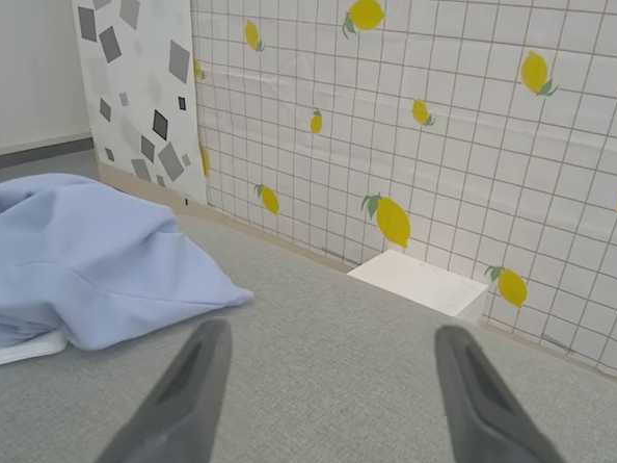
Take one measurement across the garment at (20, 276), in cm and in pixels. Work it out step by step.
Physical span ≈ 13.6 cm
Opposite edges: (4, 181), (35, 357)
Apparent span = √((35 - 4)² + (357 - 181)²) = 179 px
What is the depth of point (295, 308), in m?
0.431
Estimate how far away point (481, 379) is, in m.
0.090
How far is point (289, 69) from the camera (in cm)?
104.2
